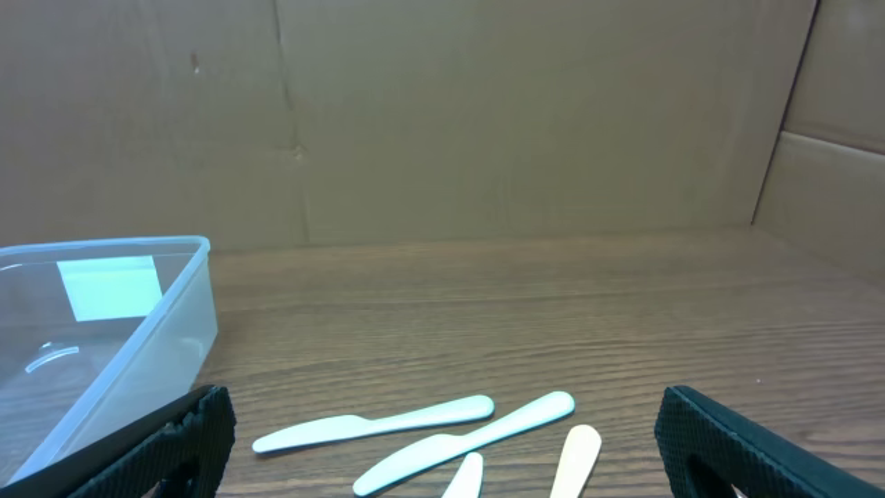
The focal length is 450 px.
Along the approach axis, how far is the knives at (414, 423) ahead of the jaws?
17.6 cm

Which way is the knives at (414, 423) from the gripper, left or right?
Left

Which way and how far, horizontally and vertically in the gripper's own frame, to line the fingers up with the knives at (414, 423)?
1.9 cm to the left; 18.6 cm down

